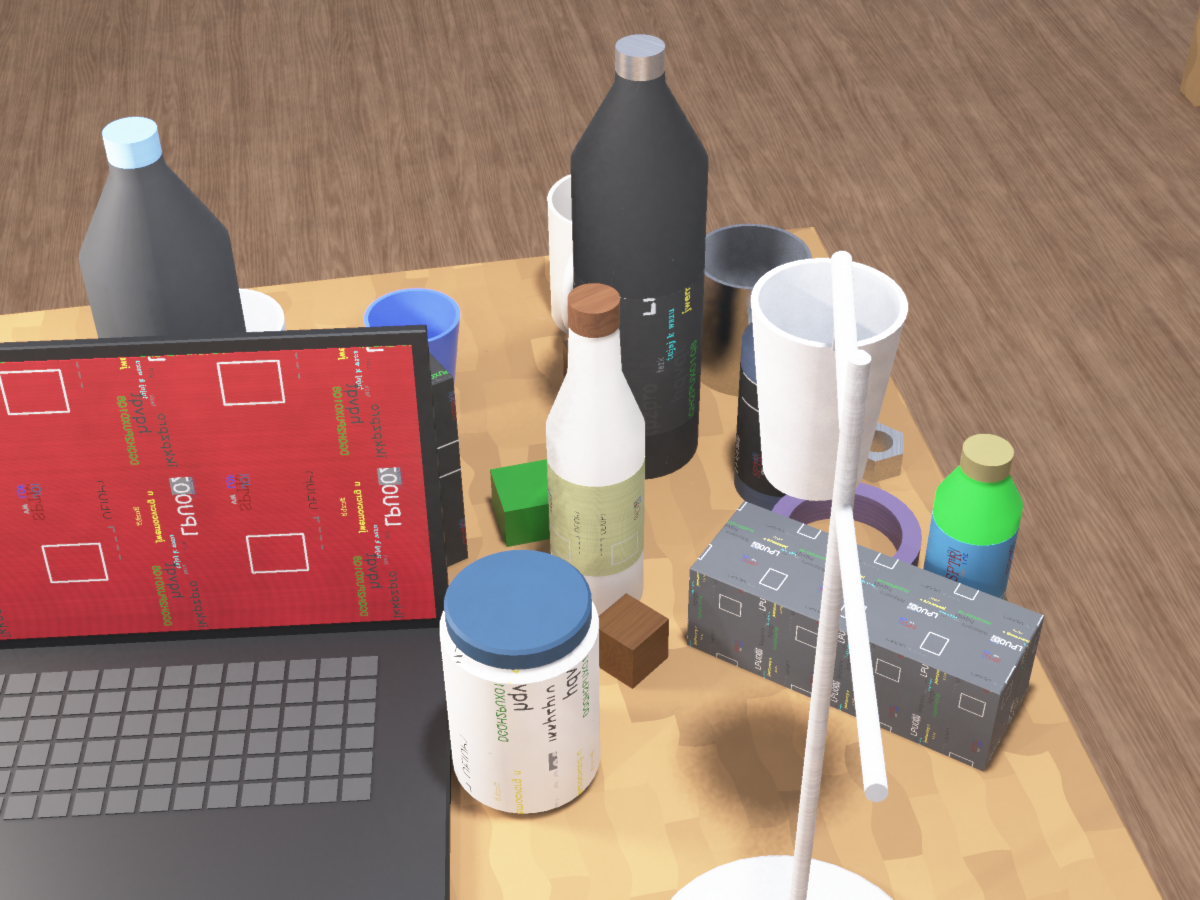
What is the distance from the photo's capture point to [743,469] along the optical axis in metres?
1.148

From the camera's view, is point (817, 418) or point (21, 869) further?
point (21, 869)

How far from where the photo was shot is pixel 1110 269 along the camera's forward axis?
8.956 feet

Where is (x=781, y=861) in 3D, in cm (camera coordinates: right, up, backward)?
(9.9, -22.5, -91.5)

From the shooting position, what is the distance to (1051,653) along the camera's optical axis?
6.832 ft

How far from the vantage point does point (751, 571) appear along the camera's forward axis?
3.316ft

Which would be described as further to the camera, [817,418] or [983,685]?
[983,685]

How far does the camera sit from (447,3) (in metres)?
3.509

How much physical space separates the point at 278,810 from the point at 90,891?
108 millimetres

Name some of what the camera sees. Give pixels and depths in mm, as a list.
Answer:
- laptop (222, 618): 1040 mm
- block (521, 502): 1115 mm

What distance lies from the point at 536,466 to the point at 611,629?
0.164m

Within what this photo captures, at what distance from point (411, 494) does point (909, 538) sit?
1.091ft

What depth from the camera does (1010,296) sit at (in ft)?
8.773

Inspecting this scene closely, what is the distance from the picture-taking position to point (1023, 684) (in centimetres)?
100.1

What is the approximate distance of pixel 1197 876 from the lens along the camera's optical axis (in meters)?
1.828

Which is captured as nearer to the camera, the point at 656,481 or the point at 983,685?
the point at 983,685

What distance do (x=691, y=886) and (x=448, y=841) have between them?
13.8 cm

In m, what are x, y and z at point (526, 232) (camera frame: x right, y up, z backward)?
(-0.124, 0.368, -2.831)
